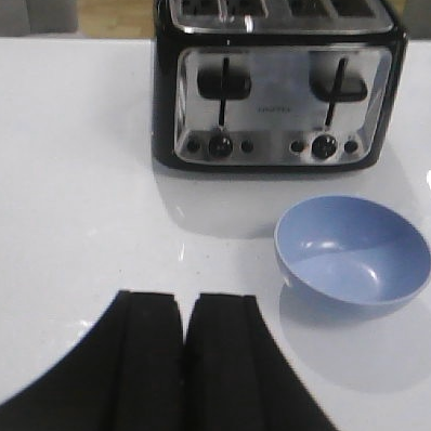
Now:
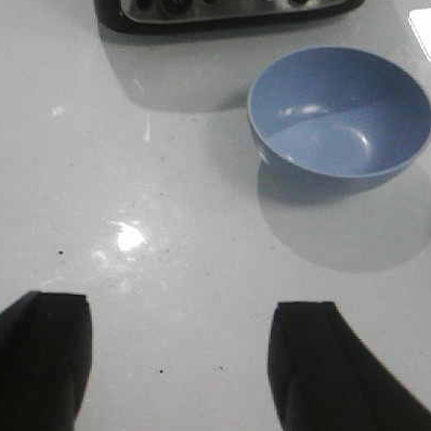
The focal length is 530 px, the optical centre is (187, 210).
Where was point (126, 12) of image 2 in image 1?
[177, 153]
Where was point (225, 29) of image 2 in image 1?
[258, 173]
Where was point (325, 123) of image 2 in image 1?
[340, 258]
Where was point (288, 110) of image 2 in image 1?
[309, 244]
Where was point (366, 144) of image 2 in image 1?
[375, 278]
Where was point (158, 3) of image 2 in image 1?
[204, 148]
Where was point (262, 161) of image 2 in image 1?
[285, 284]
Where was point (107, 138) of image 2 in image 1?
[152, 252]
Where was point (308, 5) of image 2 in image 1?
[328, 161]
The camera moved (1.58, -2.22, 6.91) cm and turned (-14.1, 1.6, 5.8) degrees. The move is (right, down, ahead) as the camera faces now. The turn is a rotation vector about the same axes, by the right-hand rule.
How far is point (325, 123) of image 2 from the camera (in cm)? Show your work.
Match in image 1: (340, 258)
Lens distortion: small
With the camera's turn undone = (340, 258) rotated by (14.1, -1.6, -5.8) degrees = (323, 112)
Disparity in y = 112 - 123 = -11 px
Pixels from centre = 112 - 210 = -98 px
Depth = (focal length * move down - pixels from centre * move ahead) / disparity = (530 * (-2.22) - (-98) * 6.91) / (-11) = (-1176.6 - (-677.18)) / (-11) = -499.42 / (-11) = 45.4 cm
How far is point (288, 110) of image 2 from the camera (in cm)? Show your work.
Match in image 1: (309, 244)
Lens distortion: small
With the camera's turn undone = (309, 244) rotated by (14.1, -1.6, -5.8) degrees = (292, 101)
Disparity in y = 101 - 110 = -9 px, too small to triangulate
Estimated depth: about 44.9 cm
